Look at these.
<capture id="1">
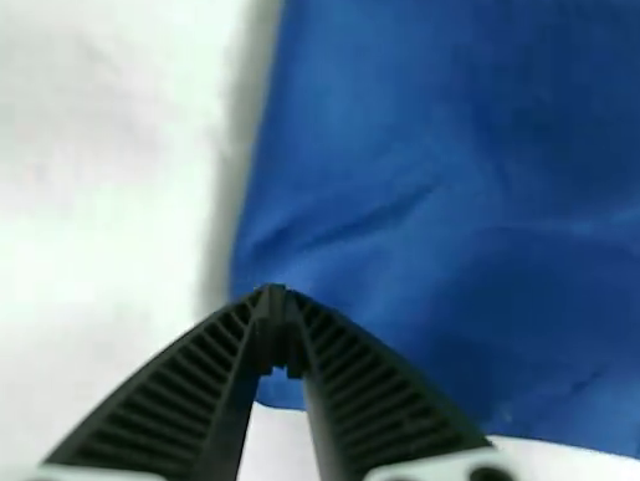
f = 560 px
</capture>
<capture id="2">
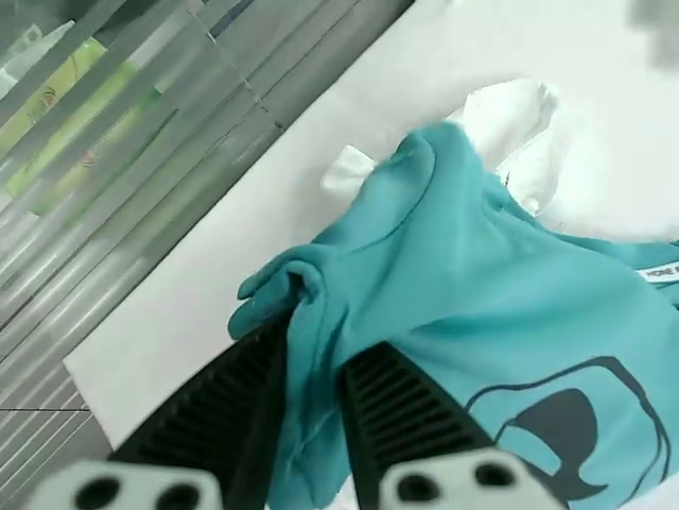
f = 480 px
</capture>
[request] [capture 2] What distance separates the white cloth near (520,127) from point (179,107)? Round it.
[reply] 9 in
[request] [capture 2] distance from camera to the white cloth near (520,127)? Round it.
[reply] I'd say 12 in.
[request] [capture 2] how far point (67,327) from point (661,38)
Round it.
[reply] It's about 19 in.
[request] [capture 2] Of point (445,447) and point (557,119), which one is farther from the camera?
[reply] point (557,119)
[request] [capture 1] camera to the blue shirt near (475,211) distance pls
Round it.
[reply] 7 in or so.
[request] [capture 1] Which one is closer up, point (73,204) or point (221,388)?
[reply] Point (221,388) is in front.
